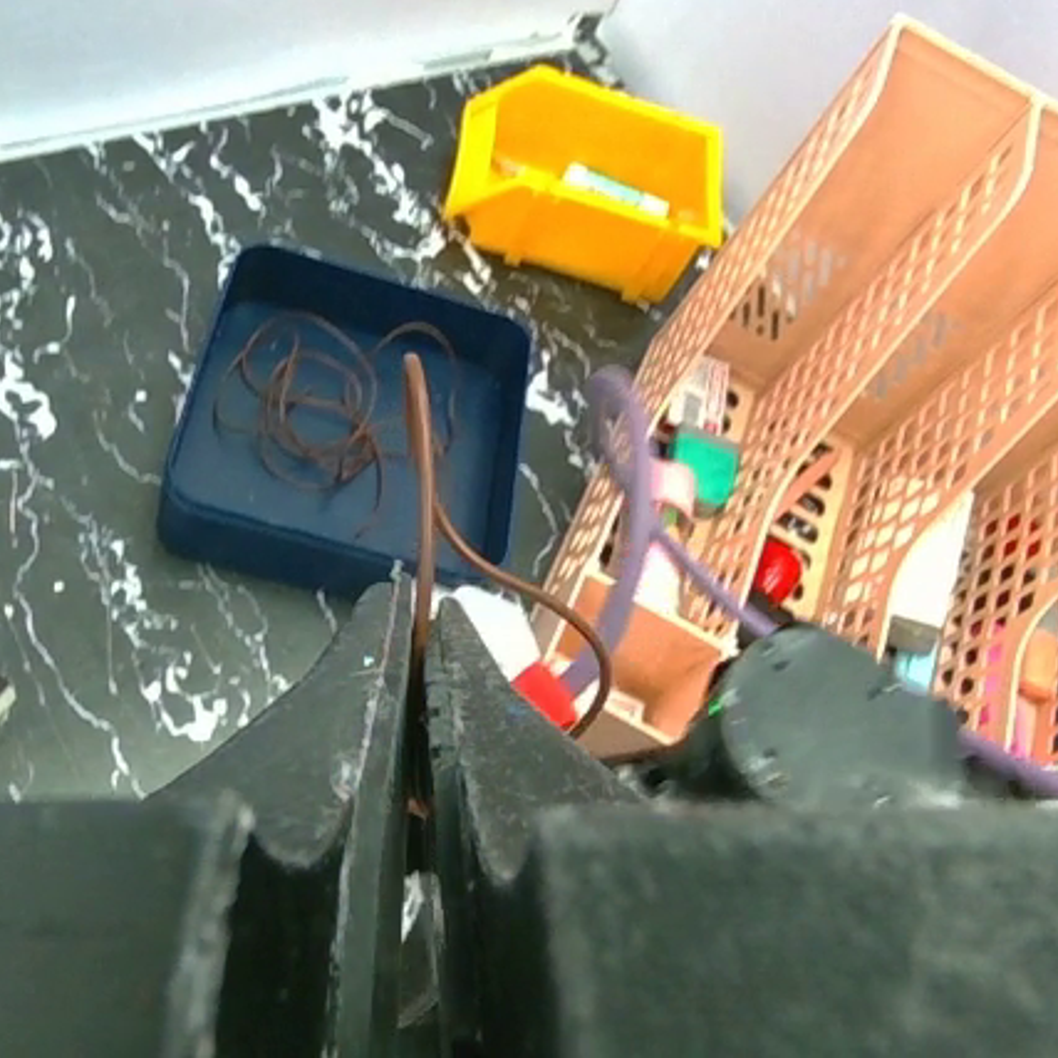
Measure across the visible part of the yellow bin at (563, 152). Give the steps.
Physical size: about 13.6 cm
Opposite edges: (563, 271), (617, 93)
Apparent size = sqrt((617 - 563)^2 + (271 - 93)^2) = 186 px
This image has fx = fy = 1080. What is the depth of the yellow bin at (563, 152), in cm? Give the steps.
Distance = focal length * physical size / apparent size = 1080 * 13.6 / 186 = 79.0 cm
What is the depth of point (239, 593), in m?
0.576
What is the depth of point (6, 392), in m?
0.597
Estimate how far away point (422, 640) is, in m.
0.120
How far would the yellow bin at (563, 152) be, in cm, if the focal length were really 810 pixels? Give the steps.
Distance = focal length * physical size / apparent size = 810 * 13.6 / 186 = 59.2 cm
